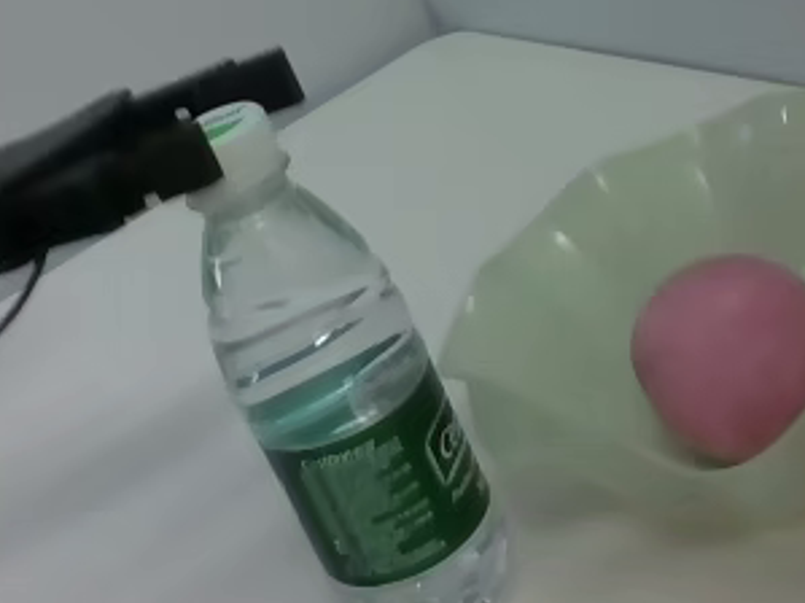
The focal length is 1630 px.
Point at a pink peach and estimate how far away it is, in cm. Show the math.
Pixel: (733, 353)
Opposite edges: (660, 417), (804, 284)
Apparent span = √((804 - 660)² + (417 - 284)²) = 196 px
Physical span ≈ 6.2 cm
Depth = focal length × physical span / apparent span = 1630 × 6.2 / 196 = 51.6 cm
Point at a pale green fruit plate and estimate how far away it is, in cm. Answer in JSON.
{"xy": [566, 286], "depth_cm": 60.0}
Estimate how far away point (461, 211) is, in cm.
78.9
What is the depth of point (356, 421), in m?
0.485
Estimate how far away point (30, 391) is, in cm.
80.4
